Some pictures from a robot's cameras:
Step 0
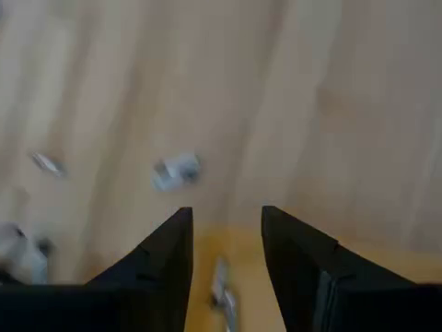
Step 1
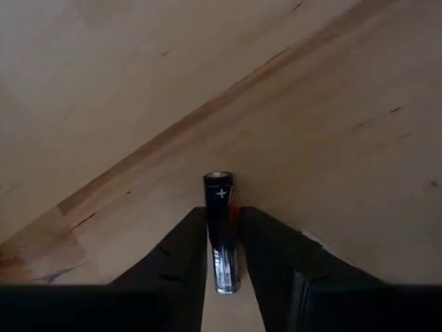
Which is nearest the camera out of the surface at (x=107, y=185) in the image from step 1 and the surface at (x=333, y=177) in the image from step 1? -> surface at (x=333, y=177) in the image from step 1
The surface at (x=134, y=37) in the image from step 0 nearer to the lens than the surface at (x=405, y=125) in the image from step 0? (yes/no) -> No.
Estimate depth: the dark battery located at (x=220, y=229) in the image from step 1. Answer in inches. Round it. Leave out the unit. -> 4
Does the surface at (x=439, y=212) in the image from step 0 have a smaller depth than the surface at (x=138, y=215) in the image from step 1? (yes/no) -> No.
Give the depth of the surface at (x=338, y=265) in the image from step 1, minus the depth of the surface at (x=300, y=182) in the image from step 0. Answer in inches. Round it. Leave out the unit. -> -8
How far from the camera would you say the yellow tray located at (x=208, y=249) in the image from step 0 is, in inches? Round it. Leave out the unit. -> 11
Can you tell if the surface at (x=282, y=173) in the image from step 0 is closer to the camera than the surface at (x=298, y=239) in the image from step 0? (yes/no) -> No.
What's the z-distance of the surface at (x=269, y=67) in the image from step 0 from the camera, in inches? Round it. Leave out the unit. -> 11
